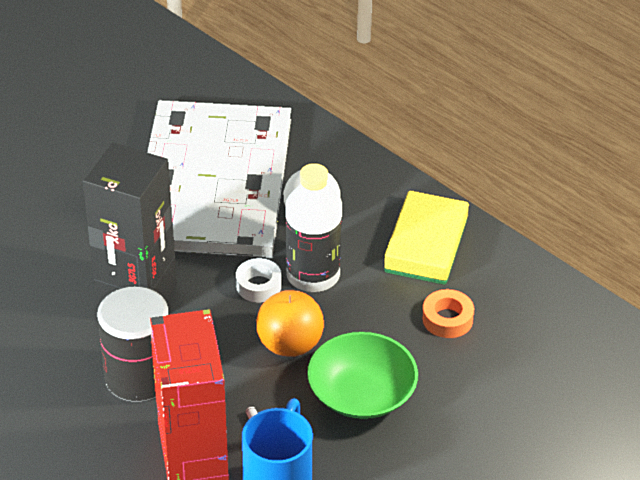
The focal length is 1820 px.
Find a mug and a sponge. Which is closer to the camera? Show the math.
Mug: pixel (277, 444), depth ≈ 188.9 cm
Sponge: pixel (426, 237), depth ≈ 210.6 cm
Comparison: 188.9 < 210.6
Closer: mug
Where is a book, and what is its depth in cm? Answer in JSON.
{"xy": [223, 174], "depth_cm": 219.3}
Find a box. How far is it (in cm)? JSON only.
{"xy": [190, 396], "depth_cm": 177.6}
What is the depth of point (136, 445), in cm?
192.3
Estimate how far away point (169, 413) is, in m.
1.788
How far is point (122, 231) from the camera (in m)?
1.952
